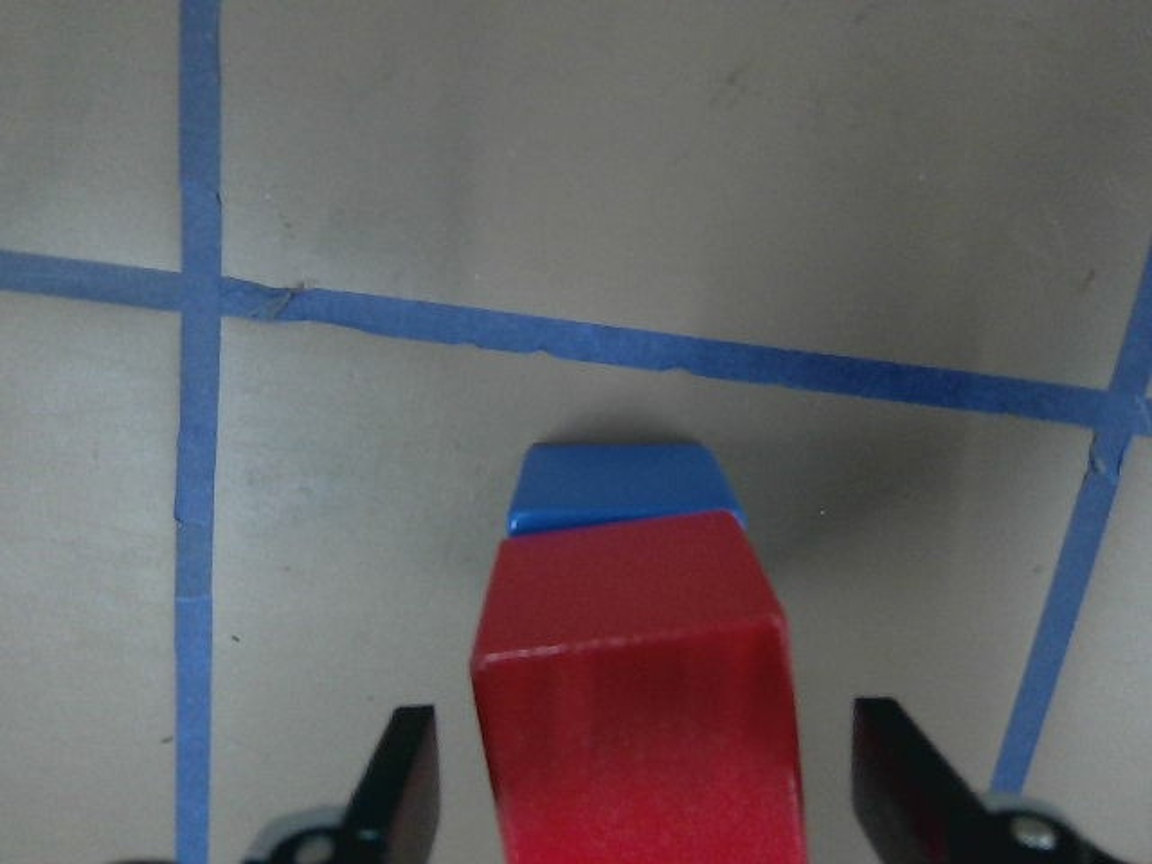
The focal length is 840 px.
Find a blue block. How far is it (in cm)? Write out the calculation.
Position in the image: (623, 486)
Opposite edges: (516, 490), (728, 483)
Size in the image = sqrt((728 - 516)**2 + (490 - 483)**2) = 212 px
Actual size ~ 4.8 cm
Depth = focal length * actual size / size in the image = 840 * 4.8 / 212 = 19.0 cm
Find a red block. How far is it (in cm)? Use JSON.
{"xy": [630, 692], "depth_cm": 13.1}
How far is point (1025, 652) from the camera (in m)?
0.234
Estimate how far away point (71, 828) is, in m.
0.252
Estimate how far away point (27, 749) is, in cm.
24.5
